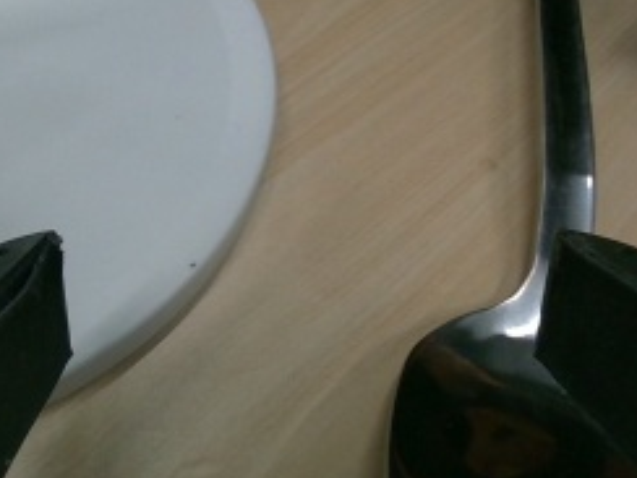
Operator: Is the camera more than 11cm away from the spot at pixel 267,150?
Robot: Yes
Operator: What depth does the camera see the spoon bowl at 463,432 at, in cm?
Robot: 12.4cm
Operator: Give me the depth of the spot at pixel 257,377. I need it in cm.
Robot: 13.6cm
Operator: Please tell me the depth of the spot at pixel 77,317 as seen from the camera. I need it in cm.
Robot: 11.8cm
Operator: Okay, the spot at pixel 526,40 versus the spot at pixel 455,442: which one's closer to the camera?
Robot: The spot at pixel 455,442
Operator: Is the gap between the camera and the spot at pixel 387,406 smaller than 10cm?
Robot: No
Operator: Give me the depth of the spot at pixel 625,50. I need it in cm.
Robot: 24.4cm
